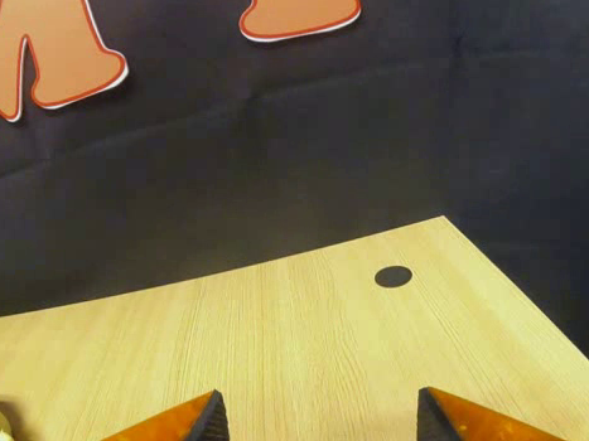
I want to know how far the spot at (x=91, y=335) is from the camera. The camera is 58.7cm from the spot at (x=91, y=335).
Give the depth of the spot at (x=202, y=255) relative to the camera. Its depth is about 65.3cm.
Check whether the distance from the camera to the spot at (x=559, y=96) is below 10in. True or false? False.
